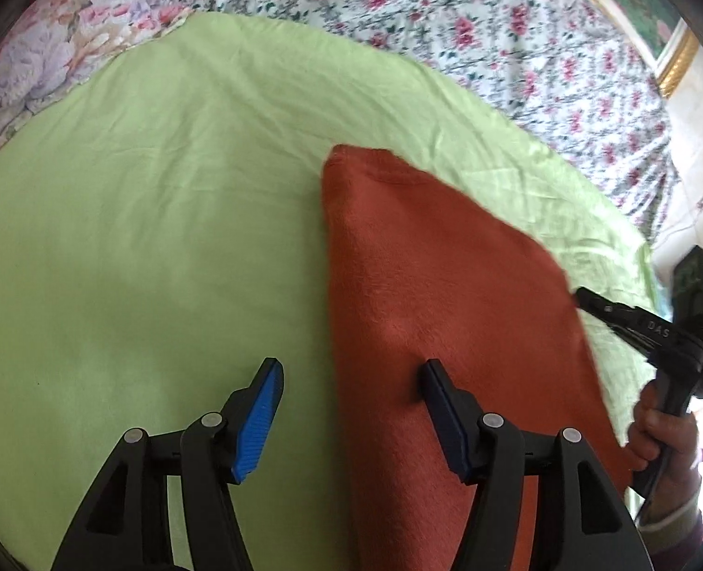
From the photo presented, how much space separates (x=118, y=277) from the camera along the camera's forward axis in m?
0.116

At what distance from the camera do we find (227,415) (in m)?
0.076

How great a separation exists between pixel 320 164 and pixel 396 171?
0.206 ft

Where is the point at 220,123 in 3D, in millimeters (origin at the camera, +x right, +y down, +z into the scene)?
(-108, -134, 191)

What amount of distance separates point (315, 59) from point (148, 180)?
254 millimetres

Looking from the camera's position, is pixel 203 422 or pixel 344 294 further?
pixel 344 294

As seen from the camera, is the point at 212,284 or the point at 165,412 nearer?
the point at 165,412

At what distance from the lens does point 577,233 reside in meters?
0.350

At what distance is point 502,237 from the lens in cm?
19.9

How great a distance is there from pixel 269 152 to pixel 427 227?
5.15 inches

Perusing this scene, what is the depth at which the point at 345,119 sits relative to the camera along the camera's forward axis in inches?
9.69

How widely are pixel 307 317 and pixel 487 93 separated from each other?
1.553 feet

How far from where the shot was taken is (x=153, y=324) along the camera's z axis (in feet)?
0.376

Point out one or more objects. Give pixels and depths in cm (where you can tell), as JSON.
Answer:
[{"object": "floral bedspread", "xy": [496, 38]}, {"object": "flowered pillow", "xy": [32, 57]}, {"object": "rust-orange knitted garment", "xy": [450, 303], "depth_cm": 14.1}, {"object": "green sheet", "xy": [148, 210], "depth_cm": 14.0}]

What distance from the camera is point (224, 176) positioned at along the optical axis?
17.2 centimetres

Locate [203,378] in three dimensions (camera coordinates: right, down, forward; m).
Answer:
(-0.067, 0.042, 0.113)

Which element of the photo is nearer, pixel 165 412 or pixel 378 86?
pixel 165 412

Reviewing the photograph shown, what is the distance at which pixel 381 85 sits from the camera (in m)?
0.288
